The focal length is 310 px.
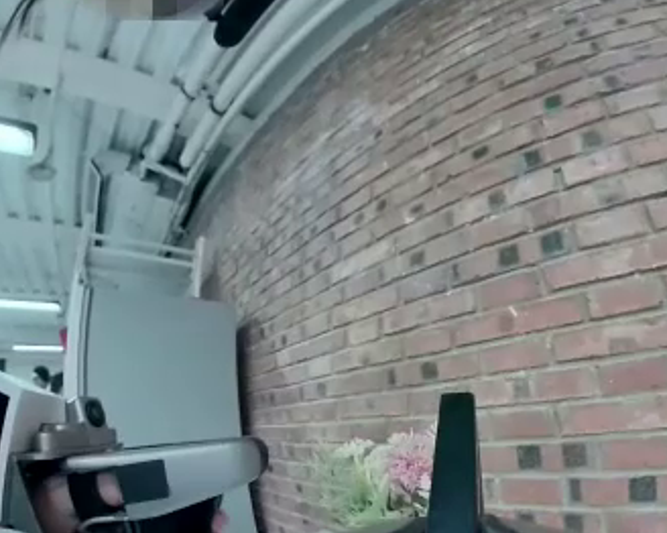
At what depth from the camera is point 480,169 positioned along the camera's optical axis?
0.613m

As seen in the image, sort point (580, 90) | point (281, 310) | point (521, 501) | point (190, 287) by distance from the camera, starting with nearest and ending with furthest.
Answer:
1. point (521, 501)
2. point (580, 90)
3. point (281, 310)
4. point (190, 287)

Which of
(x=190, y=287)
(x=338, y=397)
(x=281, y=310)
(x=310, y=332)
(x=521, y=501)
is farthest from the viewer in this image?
(x=190, y=287)

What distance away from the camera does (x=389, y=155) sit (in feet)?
2.848

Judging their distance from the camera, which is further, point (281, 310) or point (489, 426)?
point (281, 310)

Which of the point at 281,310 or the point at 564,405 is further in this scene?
the point at 281,310

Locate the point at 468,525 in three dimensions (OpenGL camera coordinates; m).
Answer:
(0.037, -0.081, -0.067)

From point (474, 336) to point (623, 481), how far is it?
360 millimetres

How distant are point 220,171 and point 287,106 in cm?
87.9

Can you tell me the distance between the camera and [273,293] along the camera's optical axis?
47.51 inches

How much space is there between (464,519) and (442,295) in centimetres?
55.8

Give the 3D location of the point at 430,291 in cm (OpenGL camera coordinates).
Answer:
(19.7, -4.8, -62.5)

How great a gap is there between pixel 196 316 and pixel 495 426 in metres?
1.098

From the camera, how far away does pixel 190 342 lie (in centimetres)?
113.6

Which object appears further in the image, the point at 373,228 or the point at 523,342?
the point at 373,228

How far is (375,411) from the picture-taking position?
0.670 m

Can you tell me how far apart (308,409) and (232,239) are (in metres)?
1.109

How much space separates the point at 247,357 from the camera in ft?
4.256

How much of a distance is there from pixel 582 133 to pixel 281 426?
1.160 meters

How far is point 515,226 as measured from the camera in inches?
20.13

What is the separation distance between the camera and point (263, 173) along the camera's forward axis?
1621 millimetres

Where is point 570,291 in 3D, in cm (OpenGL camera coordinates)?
(37.0, -2.1, -39.8)

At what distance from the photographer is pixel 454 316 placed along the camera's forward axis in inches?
22.10
